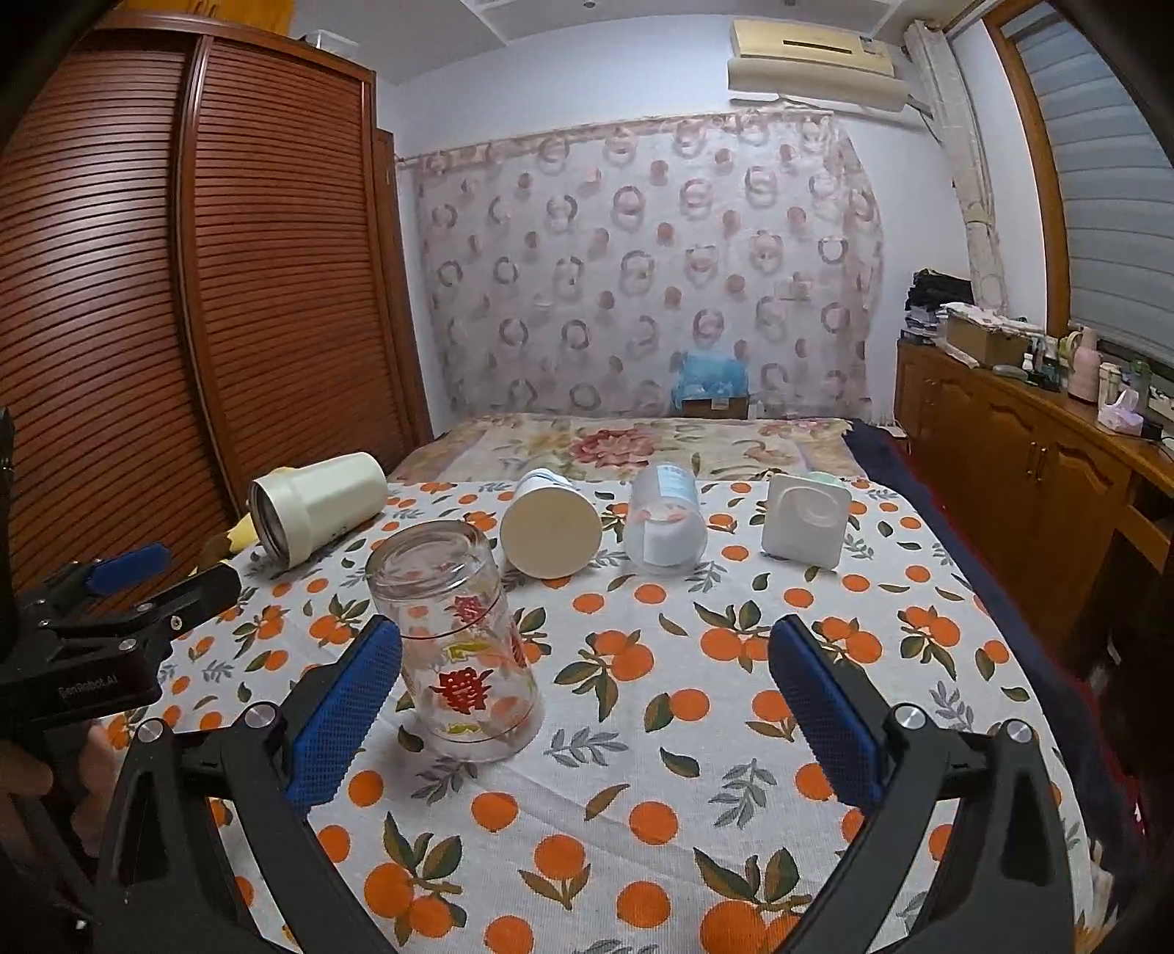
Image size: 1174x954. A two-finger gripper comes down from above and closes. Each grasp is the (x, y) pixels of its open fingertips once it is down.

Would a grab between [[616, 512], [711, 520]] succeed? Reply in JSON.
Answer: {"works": true}

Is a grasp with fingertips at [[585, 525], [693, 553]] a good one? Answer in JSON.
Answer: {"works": false, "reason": "slips"}

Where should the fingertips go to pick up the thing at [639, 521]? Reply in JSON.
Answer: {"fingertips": [[616, 514], [710, 513]]}

